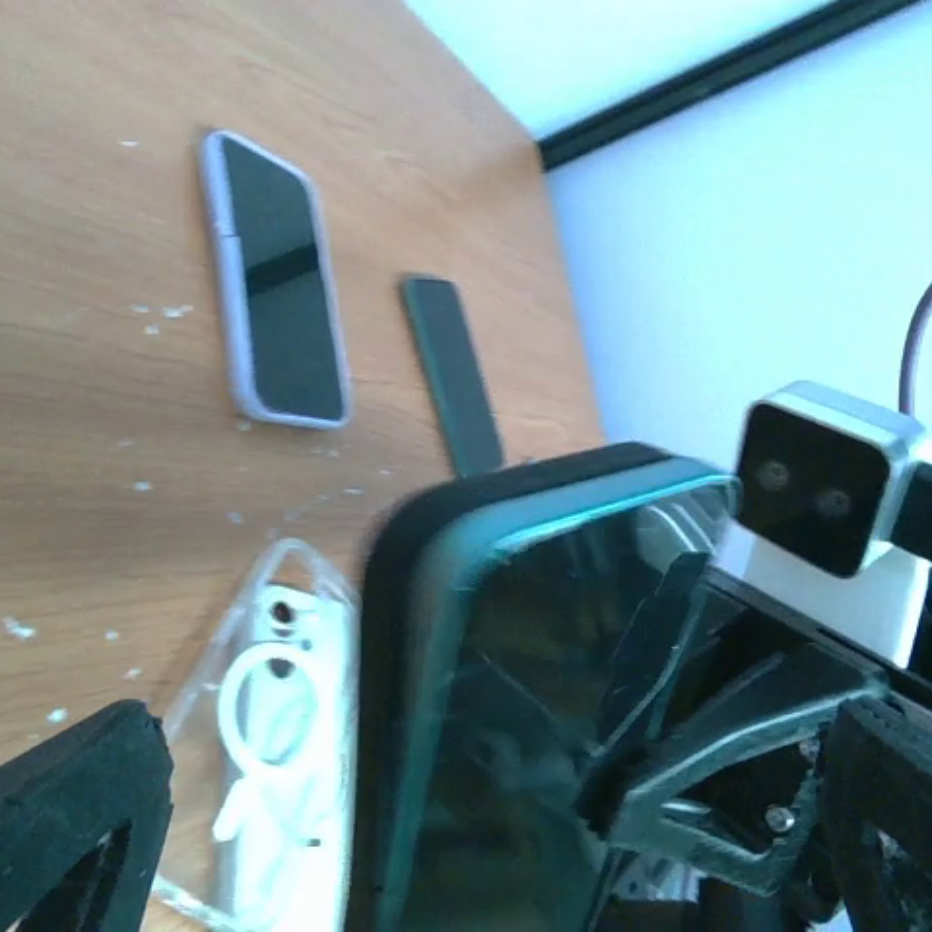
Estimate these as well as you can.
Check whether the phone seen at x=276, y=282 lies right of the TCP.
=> Nope
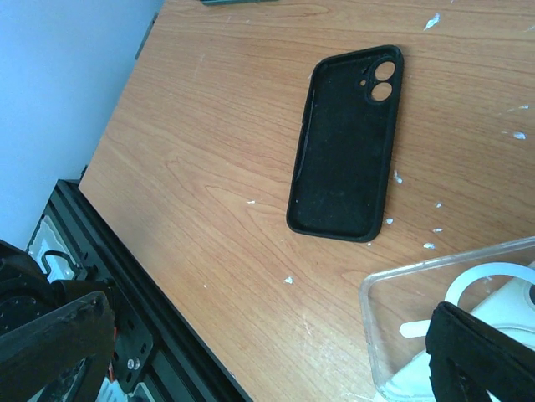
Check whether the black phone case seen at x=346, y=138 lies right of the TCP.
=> Yep
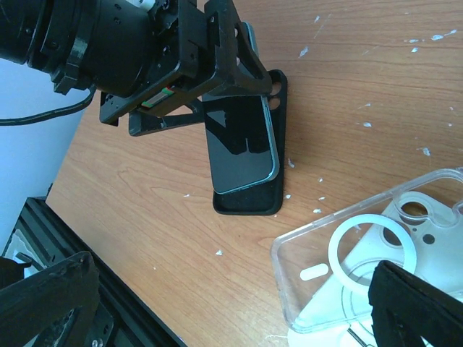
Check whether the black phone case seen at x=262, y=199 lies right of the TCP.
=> Yep
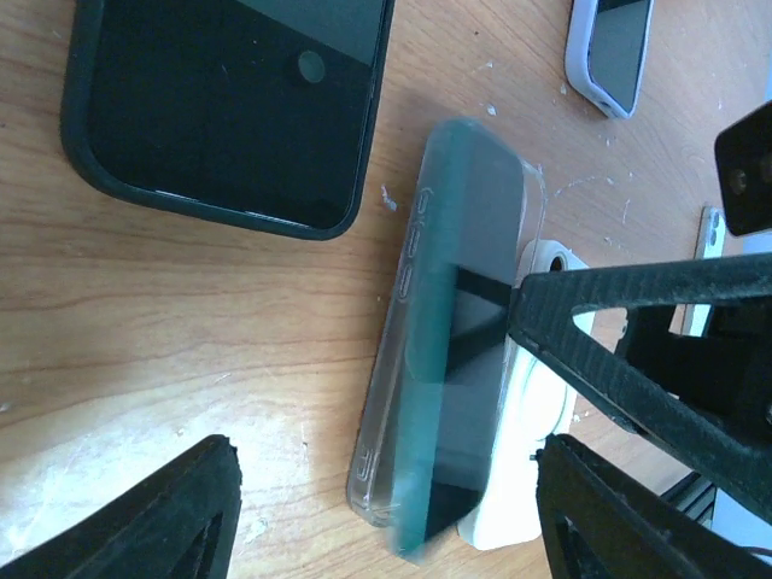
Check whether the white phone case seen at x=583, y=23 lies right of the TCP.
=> Yep
